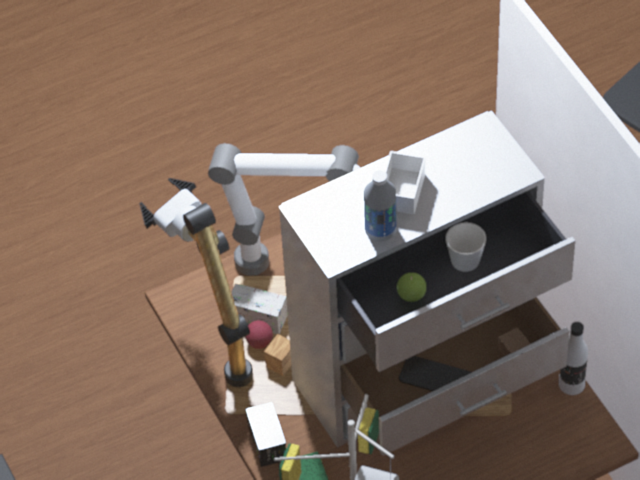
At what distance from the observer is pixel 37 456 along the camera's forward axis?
6144mm

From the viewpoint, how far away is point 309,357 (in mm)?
5160

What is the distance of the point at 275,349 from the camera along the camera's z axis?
5.36 m

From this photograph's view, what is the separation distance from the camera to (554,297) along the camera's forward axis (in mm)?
5894

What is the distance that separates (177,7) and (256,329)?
198.7 cm

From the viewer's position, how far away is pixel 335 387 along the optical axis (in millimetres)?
5076

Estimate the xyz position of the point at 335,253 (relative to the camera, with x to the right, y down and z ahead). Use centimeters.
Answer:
(3.2, 2.8, 478.9)

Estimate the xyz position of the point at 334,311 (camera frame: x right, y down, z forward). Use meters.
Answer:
(0.031, 0.151, 4.854)

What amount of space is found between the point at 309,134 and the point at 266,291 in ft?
4.65

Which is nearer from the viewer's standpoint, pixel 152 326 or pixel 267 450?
pixel 267 450

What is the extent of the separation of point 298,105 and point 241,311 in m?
1.54

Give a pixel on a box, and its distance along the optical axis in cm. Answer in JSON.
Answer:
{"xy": [260, 306], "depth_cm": 542.6}

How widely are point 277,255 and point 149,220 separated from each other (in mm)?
489

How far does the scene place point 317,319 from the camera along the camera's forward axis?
16.288 feet

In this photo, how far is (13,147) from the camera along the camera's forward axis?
6.81m

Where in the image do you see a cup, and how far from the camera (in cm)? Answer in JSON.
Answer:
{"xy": [465, 245], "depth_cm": 496.6}

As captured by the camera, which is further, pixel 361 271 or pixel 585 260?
pixel 585 260

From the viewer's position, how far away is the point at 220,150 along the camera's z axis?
5307 millimetres
